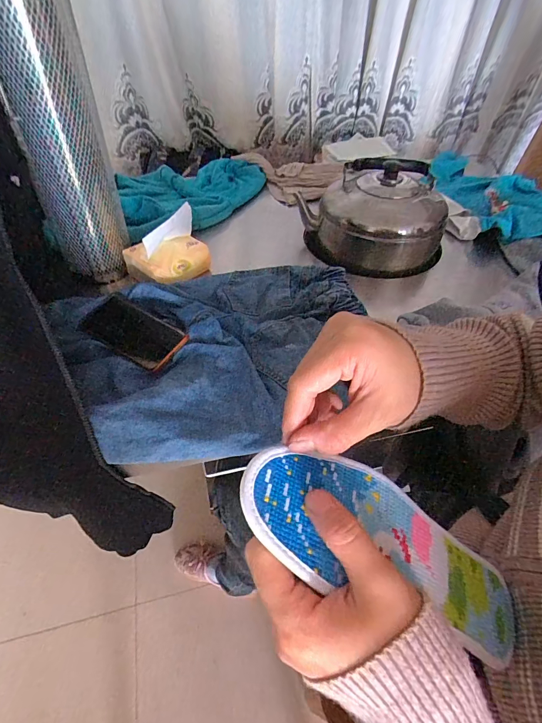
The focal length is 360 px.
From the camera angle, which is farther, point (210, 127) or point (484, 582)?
point (210, 127)

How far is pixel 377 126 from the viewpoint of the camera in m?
1.89

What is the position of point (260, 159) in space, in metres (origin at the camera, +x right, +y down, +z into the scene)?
(-0.027, -0.528, 0.950)

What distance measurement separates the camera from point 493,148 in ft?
5.60

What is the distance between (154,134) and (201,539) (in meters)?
1.49

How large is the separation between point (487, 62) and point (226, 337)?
1832 mm

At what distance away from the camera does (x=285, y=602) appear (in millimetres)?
169

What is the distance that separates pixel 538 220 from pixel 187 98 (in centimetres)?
126.9

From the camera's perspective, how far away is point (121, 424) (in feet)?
1.41

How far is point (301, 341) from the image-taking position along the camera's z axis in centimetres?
52.3

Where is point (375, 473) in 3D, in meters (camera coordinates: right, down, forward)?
(0.067, 0.072, 0.233)

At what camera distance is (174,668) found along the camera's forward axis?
0.81 m

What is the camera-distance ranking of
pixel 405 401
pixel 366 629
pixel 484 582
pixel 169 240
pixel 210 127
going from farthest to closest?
1. pixel 210 127
2. pixel 169 240
3. pixel 484 582
4. pixel 405 401
5. pixel 366 629

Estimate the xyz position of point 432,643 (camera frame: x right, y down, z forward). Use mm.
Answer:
(70, 122, 157)

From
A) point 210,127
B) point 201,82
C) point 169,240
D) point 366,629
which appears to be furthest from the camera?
point 210,127

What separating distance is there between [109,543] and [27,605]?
1.883ft

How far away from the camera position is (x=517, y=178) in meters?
0.93

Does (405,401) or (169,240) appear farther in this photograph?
(169,240)

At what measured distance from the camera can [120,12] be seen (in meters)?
1.11

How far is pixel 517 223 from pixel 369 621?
2.783 ft

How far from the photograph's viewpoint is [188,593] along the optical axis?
2.980 ft

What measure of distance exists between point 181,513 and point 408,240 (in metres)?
0.90

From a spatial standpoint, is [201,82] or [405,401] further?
[201,82]
